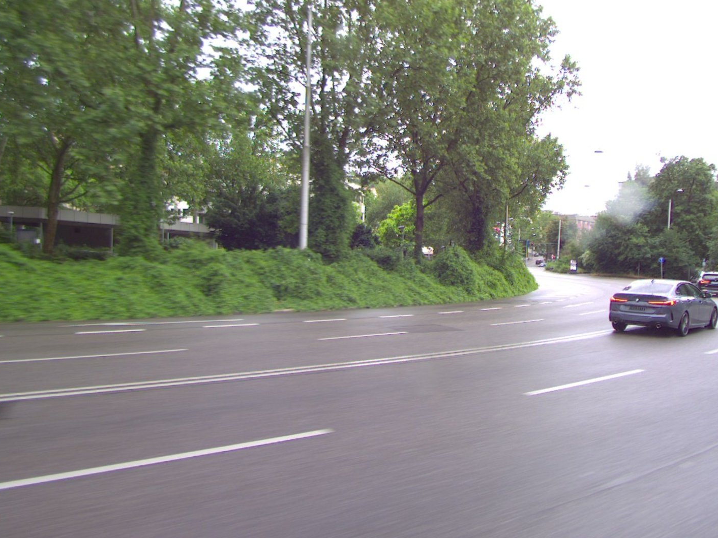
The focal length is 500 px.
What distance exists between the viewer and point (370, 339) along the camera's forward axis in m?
10.9

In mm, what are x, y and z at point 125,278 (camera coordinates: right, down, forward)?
(-7844, 320, 17343)

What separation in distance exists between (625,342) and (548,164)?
82.3 feet

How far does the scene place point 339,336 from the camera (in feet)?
37.7

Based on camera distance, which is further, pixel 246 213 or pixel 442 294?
pixel 246 213

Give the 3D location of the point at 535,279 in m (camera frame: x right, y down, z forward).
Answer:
(17.07, 0.95, 47.57)

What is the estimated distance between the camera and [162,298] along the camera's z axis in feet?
57.3

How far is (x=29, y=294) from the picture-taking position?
15.9 metres

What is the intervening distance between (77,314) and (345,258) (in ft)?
37.5

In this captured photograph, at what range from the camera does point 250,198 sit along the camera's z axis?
37485 mm

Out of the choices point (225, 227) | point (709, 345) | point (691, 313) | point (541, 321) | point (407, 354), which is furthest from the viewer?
point (225, 227)

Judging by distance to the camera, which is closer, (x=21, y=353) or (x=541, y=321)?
(x=21, y=353)

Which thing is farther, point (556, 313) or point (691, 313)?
point (556, 313)

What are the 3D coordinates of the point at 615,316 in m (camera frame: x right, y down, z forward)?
(6.42, 1.14, 12.22)

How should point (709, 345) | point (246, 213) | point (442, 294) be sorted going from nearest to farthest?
1. point (709, 345)
2. point (442, 294)
3. point (246, 213)

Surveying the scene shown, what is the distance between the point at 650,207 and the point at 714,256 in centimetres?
1539

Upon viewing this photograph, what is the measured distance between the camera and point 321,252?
2519cm

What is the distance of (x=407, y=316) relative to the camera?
1605 cm

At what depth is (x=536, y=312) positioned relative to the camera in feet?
59.0

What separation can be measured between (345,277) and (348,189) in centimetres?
547

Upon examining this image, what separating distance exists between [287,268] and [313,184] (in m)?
6.89

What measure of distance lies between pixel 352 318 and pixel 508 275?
73.3ft

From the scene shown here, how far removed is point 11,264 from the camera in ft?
53.7
